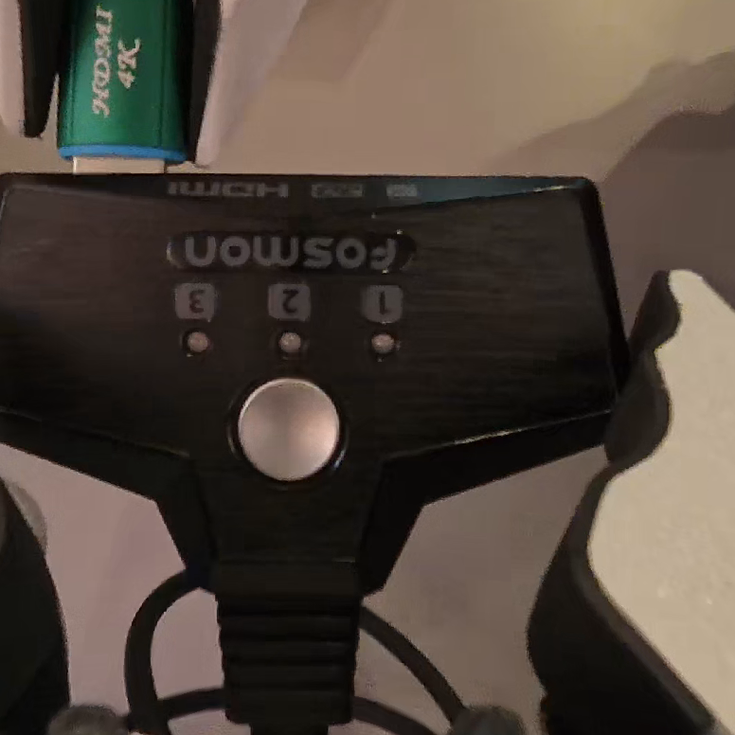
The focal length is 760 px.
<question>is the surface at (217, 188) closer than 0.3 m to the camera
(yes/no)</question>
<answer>yes</answer>
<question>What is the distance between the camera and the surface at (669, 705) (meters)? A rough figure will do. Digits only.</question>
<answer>0.07</answer>
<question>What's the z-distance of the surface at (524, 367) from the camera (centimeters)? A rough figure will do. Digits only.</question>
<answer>11</answer>
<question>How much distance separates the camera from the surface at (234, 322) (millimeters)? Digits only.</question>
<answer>107</answer>
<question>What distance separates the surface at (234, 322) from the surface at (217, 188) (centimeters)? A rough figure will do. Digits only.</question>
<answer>2</answer>
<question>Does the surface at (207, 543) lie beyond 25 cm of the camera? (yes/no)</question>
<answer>no</answer>
